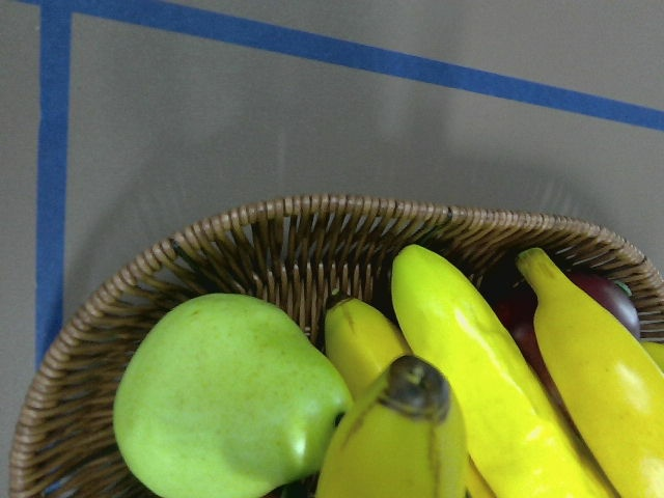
Q: For this image, is the green pear at (224,398) less than 94 mm away from the camera? Yes or no?
A: No
Q: Can you tell how far pixel (280,210) is from the camera, in mm? No need to be exact.
A: 167 mm
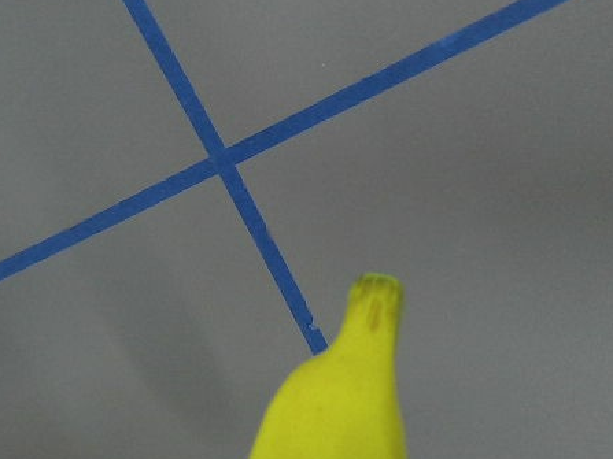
Q: For this image, is the tape crossing at (217,160) less than 200 mm away from the camera? Yes or no?
A: No
Q: Can you tell how far pixel (480,7) is from the camera, in mm? No need to be exact.
A: 297 mm
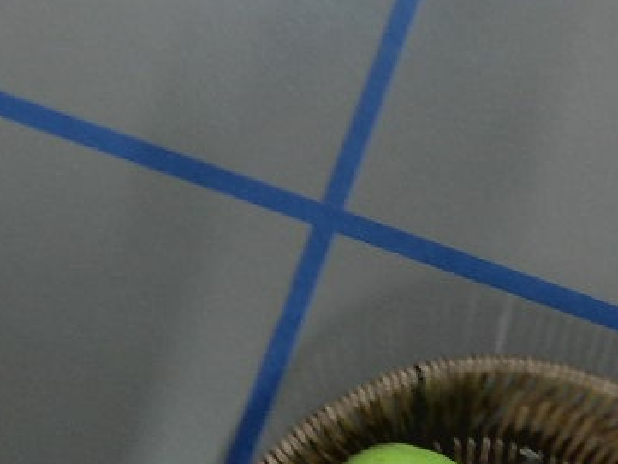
Q: For this image, is pixel (512,307) less than 800 mm away from the camera? Yes or no?
A: Yes
Q: Can you tell how far pixel (326,327) is from the camera, in mm? No need to be exact.
A: 332 mm
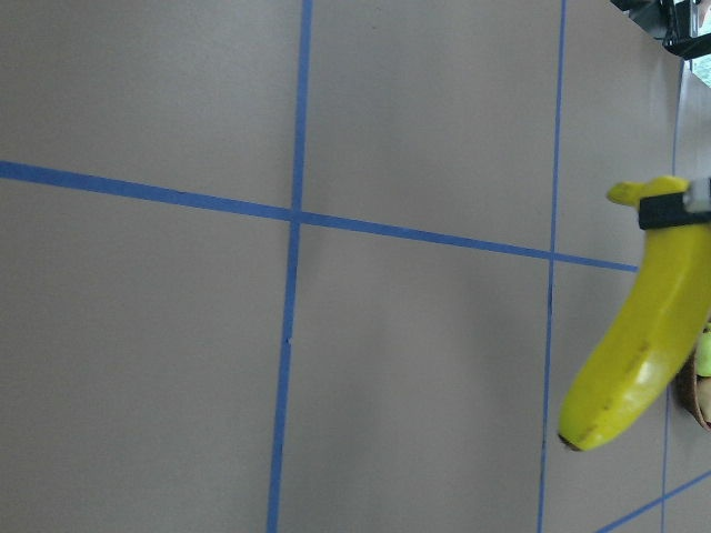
Q: For this image, is the brown table at (421,366) less than 850 mm away from the camera? Yes or no?
A: Yes
Q: Can you tell how far pixel (42,138) is from the camera, in mm? No need to be exact.
A: 311 mm
